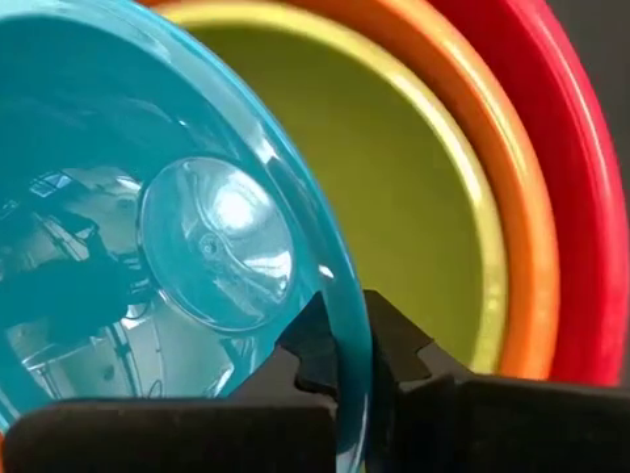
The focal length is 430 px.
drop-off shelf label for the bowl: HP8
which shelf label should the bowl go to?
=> the bowl should go to the shelf labelled HP8.
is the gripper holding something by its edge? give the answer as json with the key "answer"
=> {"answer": "yes"}
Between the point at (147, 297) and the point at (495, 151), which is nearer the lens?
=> the point at (495, 151)
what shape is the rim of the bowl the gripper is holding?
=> round
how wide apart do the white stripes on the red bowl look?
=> no stripes, it's plain red
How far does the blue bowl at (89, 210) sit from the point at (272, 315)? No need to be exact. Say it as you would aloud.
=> eight centimetres
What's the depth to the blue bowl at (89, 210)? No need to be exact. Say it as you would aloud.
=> fifteen centimetres
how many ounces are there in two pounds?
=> there are 32 ounces in two pounds.
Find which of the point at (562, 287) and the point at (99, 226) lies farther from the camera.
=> the point at (99, 226)
